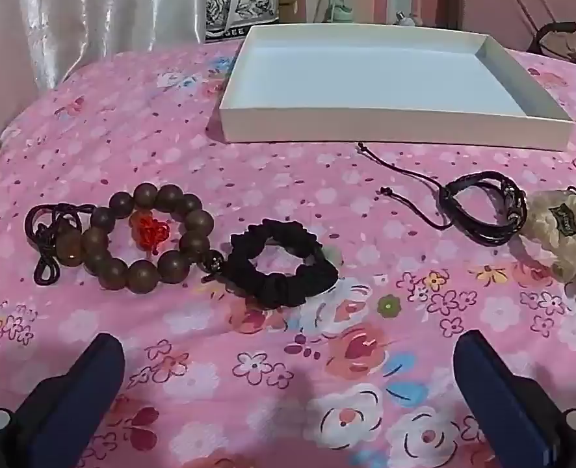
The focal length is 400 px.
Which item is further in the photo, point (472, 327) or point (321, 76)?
point (321, 76)

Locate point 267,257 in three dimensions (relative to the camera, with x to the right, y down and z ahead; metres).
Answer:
(-0.013, 0.015, 0.252)

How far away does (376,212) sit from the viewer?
0.908ft

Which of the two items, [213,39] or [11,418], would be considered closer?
[11,418]

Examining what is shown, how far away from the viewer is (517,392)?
0.252 feet

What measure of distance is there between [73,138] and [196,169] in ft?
0.486

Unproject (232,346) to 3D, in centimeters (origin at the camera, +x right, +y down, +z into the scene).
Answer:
(-2.9, 6.0, 20.7)

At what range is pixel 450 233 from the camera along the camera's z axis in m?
0.258

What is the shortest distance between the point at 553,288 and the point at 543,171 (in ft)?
0.452

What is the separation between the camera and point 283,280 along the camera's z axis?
221mm

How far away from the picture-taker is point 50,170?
1.050ft

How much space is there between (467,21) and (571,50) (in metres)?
0.399

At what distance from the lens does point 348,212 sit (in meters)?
0.278

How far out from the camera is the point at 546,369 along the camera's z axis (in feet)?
0.591

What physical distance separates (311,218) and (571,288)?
187 millimetres

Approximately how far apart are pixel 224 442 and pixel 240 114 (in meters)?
0.251

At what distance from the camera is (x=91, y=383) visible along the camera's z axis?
0.086 m

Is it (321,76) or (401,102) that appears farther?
(321,76)

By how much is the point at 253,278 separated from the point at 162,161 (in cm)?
15.9

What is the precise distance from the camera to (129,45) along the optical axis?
0.689 metres

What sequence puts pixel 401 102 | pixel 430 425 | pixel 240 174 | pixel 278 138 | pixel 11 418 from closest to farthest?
pixel 11 418 → pixel 430 425 → pixel 240 174 → pixel 278 138 → pixel 401 102

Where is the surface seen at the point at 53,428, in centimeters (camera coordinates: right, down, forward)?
(-4.9, 4.1, 6.7)

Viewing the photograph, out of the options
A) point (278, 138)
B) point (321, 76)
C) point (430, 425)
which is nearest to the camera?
point (430, 425)
